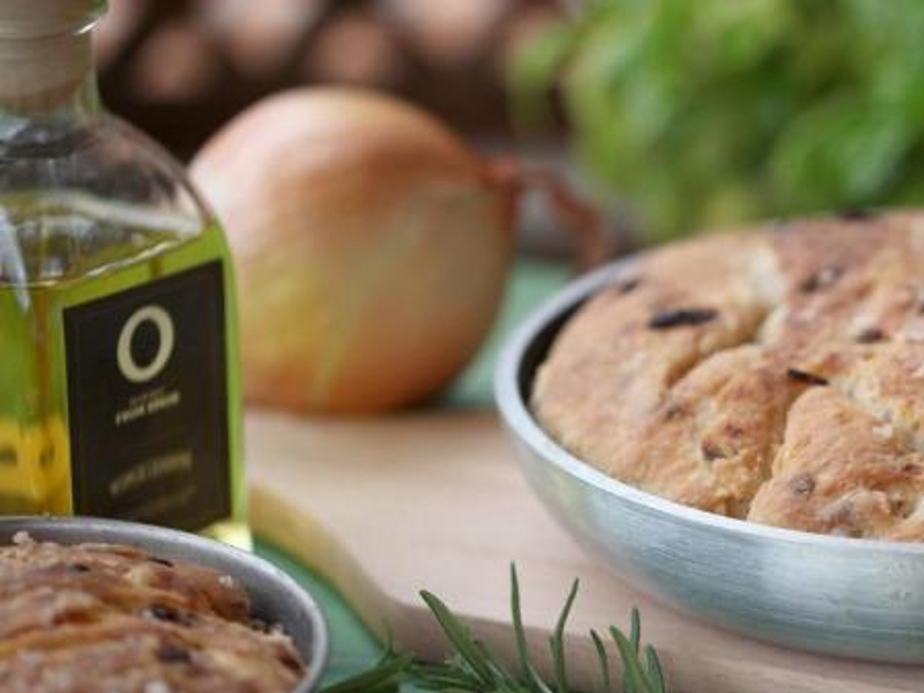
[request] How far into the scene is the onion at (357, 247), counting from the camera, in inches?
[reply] 30.8 in
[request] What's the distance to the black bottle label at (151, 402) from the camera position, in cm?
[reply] 65.7 cm
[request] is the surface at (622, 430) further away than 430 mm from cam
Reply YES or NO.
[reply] YES
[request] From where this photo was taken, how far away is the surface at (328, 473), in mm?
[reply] 755 mm
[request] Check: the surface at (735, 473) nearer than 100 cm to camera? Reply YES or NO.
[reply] YES
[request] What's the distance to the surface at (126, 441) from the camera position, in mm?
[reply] 653 mm
